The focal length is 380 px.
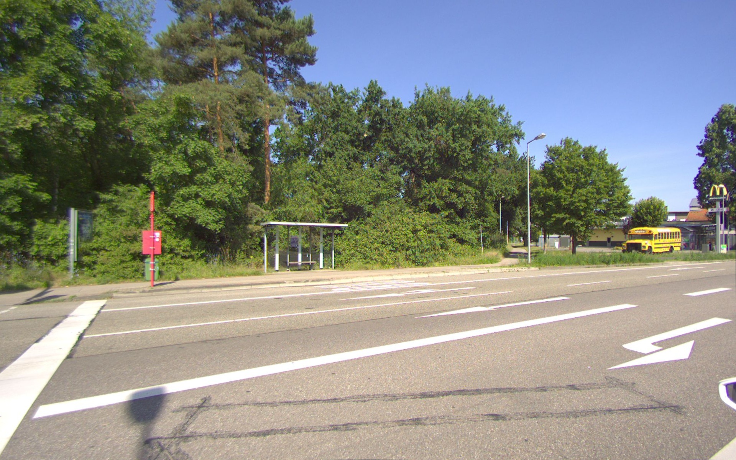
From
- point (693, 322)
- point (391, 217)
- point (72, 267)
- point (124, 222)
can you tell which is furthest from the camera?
point (391, 217)

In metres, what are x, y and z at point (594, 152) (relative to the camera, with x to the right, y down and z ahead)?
(18.55, -6.39, 31.32)

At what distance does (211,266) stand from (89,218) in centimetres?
510

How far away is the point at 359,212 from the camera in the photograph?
24.3 m

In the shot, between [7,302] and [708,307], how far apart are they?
53.8 feet

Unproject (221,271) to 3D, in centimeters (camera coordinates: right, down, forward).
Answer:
(-669, 165, 1690)

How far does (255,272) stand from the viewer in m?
17.3

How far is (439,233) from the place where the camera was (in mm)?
24568

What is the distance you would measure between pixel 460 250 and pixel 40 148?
2340 centimetres

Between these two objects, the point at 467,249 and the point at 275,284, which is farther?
the point at 467,249

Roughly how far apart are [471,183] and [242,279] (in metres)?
26.5

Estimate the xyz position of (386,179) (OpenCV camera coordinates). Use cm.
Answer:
(108, -354, 2633)

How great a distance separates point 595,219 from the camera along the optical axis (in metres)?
29.4

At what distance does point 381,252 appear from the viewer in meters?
21.7

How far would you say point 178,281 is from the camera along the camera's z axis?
1266cm

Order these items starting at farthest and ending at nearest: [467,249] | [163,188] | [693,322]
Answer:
[467,249], [163,188], [693,322]

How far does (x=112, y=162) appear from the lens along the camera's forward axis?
21.6 m

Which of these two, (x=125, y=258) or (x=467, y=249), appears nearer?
(x=125, y=258)

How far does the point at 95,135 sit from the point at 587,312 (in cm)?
2548

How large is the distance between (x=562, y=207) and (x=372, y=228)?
16.7 meters

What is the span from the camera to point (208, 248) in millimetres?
21034

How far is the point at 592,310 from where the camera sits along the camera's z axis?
7.26 meters

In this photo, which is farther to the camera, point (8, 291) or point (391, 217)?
point (391, 217)
